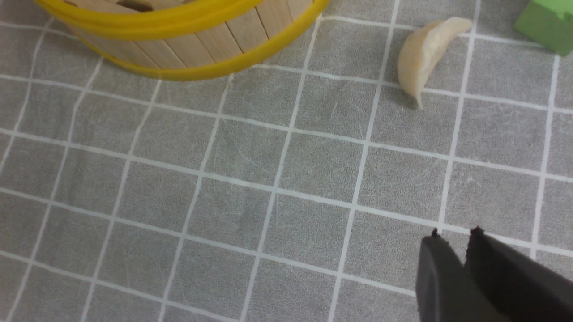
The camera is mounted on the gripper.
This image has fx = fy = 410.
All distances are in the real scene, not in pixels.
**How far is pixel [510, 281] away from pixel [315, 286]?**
153 mm

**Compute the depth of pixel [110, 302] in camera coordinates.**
247 mm

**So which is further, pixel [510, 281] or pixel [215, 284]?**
Pixel [215, 284]

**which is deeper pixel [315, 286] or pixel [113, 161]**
Pixel [113, 161]

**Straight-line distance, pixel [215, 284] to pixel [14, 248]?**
140 mm

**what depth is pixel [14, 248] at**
265 mm

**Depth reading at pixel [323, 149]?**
250 mm

